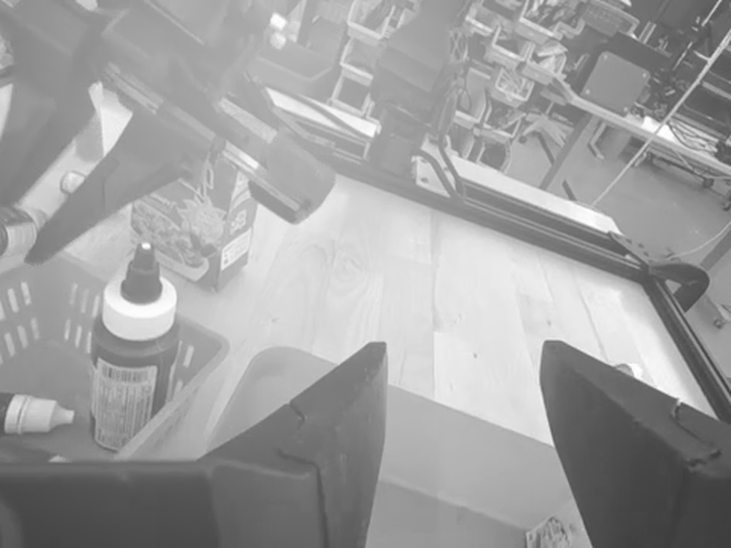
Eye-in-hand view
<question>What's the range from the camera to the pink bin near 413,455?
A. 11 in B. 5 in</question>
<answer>A. 11 in</answer>
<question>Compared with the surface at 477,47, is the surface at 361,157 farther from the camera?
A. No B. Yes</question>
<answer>A. No</answer>
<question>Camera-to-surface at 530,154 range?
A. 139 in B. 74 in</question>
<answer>A. 139 in</answer>
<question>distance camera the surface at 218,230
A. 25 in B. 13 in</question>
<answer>B. 13 in</answer>
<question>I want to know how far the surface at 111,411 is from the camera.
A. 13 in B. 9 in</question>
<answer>B. 9 in</answer>
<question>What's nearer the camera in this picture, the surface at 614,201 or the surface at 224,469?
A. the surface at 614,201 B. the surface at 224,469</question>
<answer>B. the surface at 224,469</answer>
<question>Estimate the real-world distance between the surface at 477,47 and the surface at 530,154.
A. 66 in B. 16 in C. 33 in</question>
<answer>A. 66 in</answer>
